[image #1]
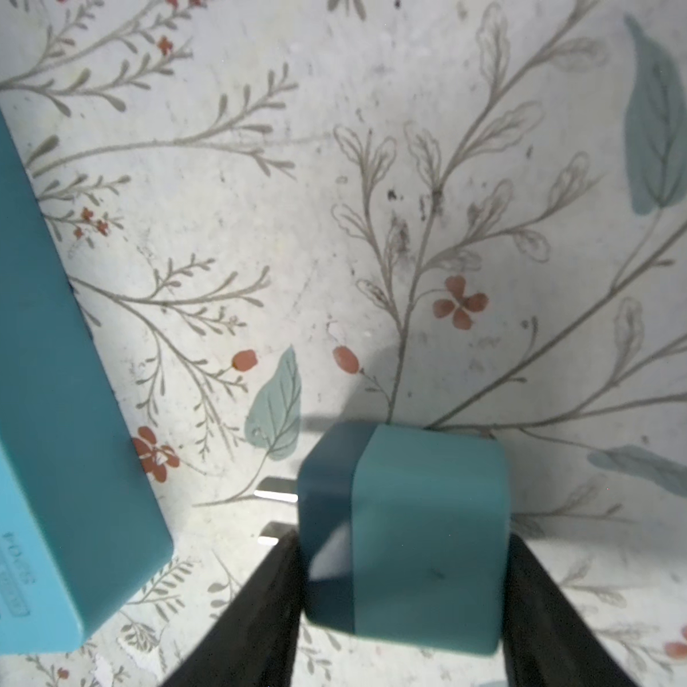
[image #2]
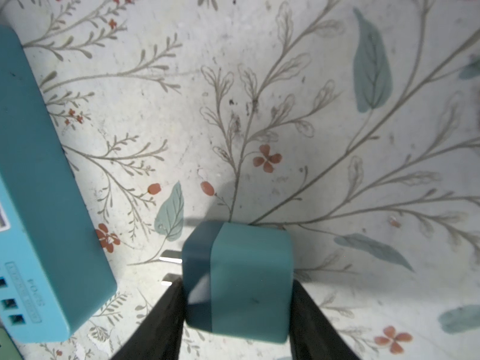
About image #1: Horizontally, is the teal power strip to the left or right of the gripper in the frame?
Left.

